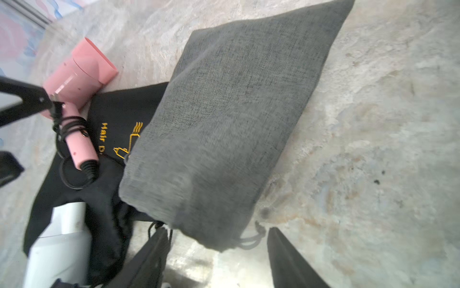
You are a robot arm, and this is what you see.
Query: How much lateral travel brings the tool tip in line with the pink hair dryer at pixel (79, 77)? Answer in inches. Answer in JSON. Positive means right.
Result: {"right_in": -10.8}
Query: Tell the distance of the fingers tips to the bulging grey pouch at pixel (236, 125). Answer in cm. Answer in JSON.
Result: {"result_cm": 9.2}
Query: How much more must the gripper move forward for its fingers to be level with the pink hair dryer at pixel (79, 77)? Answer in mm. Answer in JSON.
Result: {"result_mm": 269}
